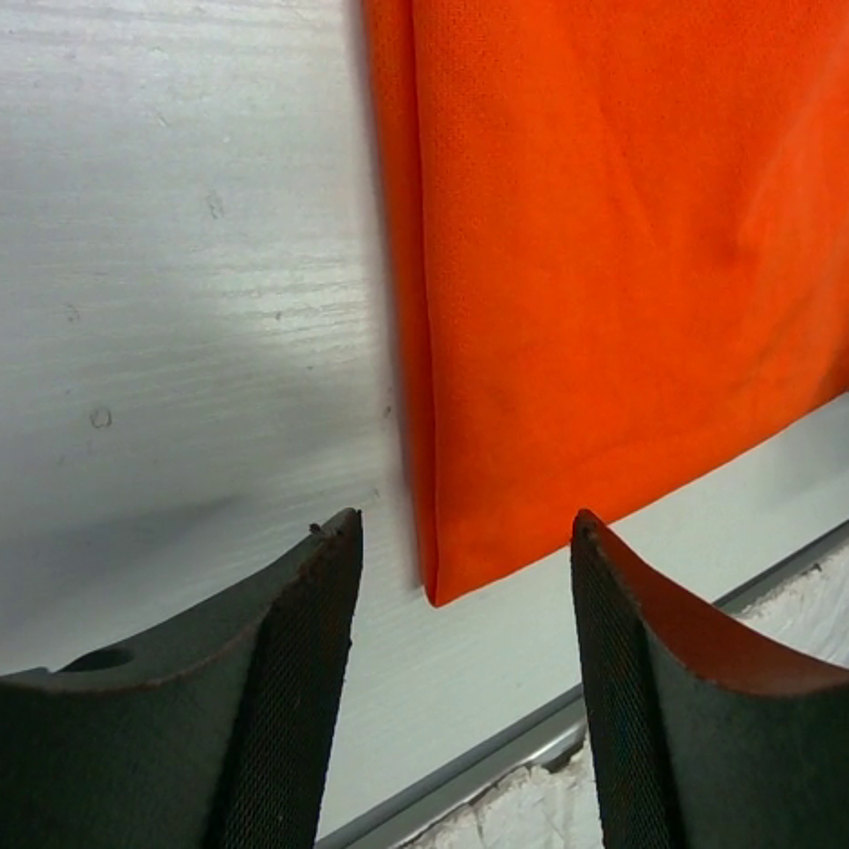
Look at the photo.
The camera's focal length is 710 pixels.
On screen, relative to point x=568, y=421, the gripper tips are lower.
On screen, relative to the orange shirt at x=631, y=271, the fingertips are lower.
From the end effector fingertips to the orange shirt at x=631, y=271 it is 102 millimeters.
